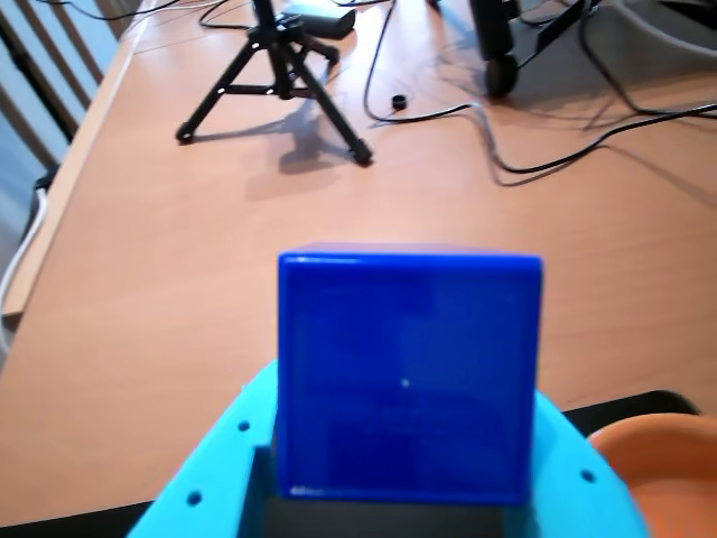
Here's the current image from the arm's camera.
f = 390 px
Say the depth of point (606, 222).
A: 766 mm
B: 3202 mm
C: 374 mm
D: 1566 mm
C
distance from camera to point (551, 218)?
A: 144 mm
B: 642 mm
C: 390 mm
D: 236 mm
C
